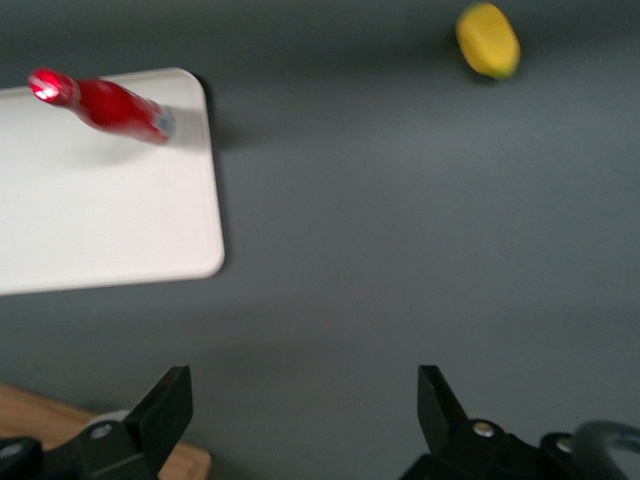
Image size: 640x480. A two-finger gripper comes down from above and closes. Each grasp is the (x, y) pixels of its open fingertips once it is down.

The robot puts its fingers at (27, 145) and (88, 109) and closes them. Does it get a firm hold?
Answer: No

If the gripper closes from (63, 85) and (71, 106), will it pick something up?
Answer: No

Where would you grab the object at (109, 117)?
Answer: [[38, 111], [100, 73]]

